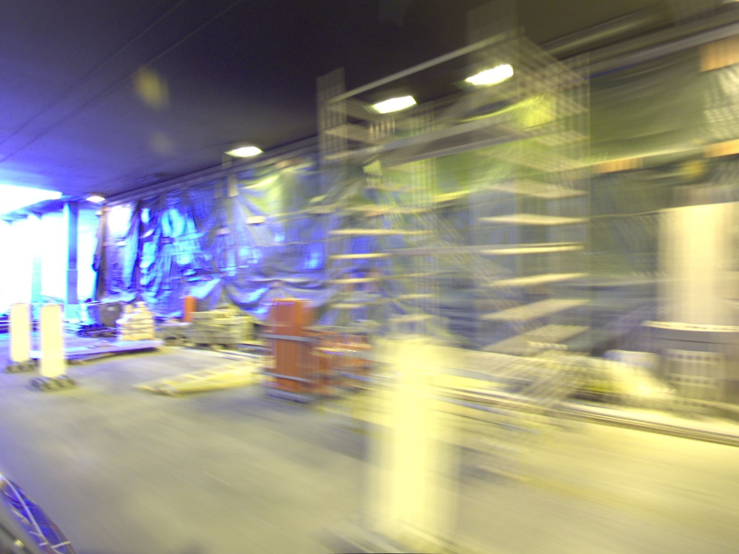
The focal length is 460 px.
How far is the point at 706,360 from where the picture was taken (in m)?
4.78

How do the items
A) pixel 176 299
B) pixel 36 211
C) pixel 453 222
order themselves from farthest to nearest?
pixel 36 211 → pixel 176 299 → pixel 453 222

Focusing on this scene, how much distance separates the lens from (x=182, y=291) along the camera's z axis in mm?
13377

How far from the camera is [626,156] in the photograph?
18.9 ft

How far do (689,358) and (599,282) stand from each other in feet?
4.39

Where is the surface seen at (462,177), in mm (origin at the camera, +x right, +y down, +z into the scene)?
(1515, -1596, 7495)

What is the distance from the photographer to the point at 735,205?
16.4ft

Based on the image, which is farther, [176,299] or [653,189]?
[176,299]

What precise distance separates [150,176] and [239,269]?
4229 mm

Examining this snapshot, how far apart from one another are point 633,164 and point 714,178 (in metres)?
0.90

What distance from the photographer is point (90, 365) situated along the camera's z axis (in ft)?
29.3

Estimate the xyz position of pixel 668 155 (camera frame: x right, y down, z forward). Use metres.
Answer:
(3.65, -1.45, 5.49)

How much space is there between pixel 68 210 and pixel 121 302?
6986mm

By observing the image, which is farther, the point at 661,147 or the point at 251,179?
the point at 251,179

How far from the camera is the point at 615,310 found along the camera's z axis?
5832mm

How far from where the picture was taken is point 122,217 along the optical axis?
15.9 meters

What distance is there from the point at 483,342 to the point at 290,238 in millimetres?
5157

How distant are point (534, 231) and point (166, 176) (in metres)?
10.6

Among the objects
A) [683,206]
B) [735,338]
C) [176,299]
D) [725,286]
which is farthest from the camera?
[176,299]

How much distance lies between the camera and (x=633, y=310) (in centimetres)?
568

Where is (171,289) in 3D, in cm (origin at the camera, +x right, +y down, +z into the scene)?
(-578, 35, 1369)

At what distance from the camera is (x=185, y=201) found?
1337 cm
